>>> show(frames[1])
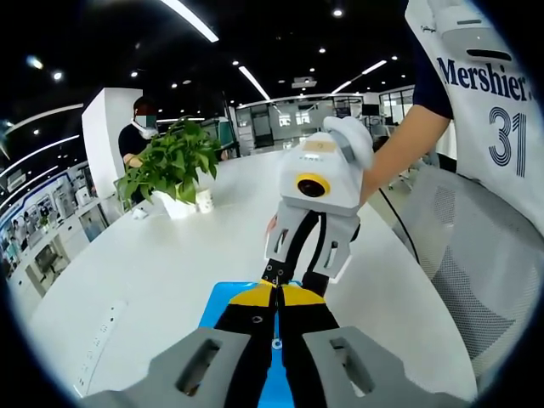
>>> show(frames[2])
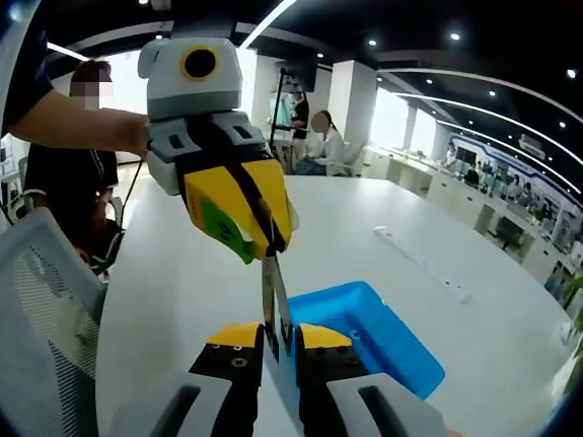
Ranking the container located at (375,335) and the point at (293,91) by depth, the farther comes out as the point at (293,91).
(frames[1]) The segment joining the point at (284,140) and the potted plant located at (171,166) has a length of 498.4cm.
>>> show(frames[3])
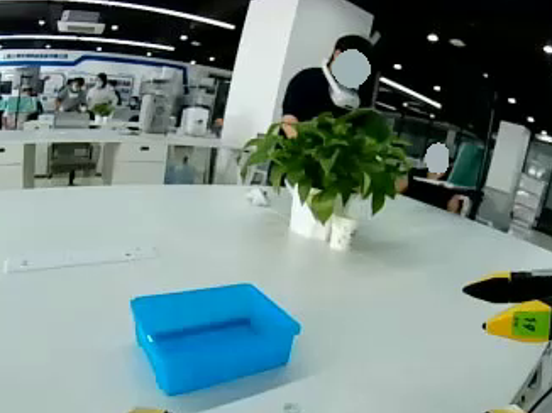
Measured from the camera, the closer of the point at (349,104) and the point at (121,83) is the point at (349,104).
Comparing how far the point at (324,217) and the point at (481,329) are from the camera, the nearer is the point at (481,329).
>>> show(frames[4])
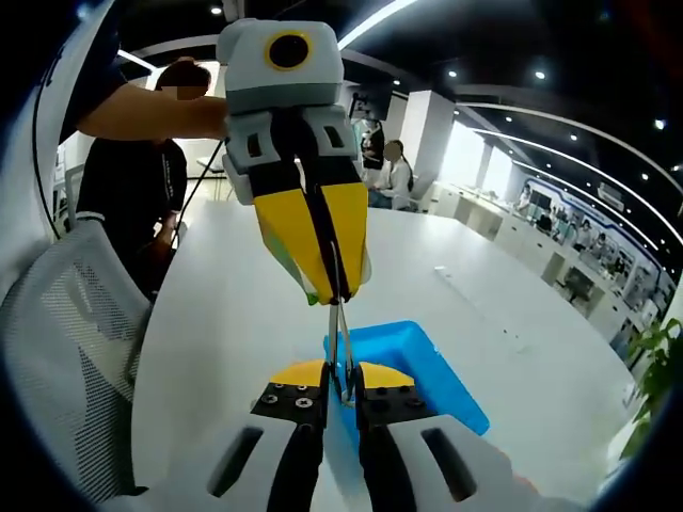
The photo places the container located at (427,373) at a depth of 22.8cm.
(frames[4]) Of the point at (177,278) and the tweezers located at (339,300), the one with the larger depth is the point at (177,278).
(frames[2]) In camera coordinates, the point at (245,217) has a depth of 9.0cm.
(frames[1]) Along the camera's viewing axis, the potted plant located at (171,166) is 47.9cm out.
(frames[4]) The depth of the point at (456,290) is 45.6cm.
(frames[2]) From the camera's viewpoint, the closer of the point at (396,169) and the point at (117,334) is the point at (117,334).
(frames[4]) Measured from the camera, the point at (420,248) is 62.3cm away.
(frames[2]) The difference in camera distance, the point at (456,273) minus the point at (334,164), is -185.0cm.
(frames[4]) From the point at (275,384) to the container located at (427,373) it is 21.0cm.
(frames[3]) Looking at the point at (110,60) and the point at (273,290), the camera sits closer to the point at (273,290).
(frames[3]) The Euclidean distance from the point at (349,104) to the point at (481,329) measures 135.5cm.
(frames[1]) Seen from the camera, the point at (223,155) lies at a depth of 200.4cm.
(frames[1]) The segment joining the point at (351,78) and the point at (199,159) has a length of 557.9cm.
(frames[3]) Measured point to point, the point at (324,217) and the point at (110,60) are 601.3cm apart.
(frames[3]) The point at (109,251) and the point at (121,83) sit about 588.4cm from each other.
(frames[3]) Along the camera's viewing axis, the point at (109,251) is 61.9cm out.
